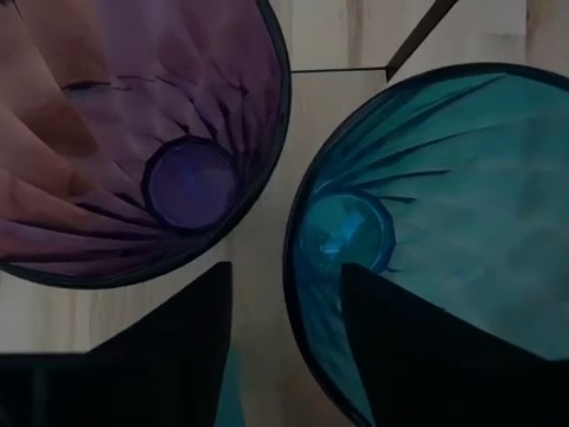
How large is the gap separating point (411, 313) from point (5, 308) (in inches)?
11.49

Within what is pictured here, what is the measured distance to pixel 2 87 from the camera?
99mm

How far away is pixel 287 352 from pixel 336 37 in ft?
0.762

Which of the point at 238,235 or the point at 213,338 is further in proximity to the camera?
the point at 238,235

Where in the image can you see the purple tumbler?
(90, 131)

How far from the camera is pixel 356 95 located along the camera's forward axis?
25.1 cm

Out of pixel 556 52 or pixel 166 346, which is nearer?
pixel 166 346

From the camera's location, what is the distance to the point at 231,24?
10.0 centimetres

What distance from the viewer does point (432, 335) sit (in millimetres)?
67

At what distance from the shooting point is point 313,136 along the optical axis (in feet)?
0.815

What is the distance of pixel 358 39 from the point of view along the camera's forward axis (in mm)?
299

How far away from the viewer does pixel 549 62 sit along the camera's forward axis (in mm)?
313

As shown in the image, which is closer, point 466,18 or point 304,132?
point 304,132

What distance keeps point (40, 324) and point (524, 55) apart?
1.363ft

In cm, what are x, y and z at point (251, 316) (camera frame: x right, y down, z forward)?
(-2.0, 6.3, 23.6)

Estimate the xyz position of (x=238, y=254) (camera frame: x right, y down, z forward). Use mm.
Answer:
(-29, 25, 238)

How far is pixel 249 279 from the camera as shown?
237mm

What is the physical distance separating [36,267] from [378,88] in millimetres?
227
